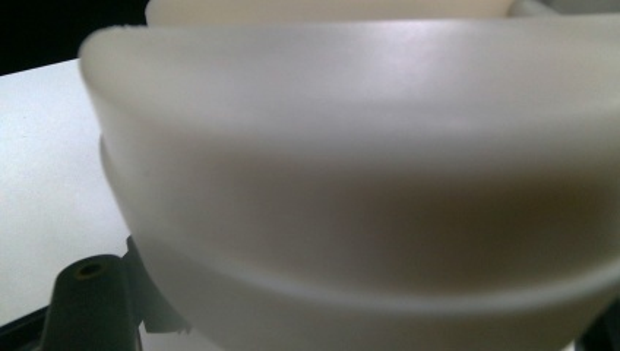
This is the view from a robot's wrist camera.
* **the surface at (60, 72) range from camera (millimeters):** 330
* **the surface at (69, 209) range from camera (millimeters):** 177
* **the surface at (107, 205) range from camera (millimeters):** 181
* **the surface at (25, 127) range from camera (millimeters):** 242
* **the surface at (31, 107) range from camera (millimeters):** 268
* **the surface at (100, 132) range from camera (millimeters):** 237
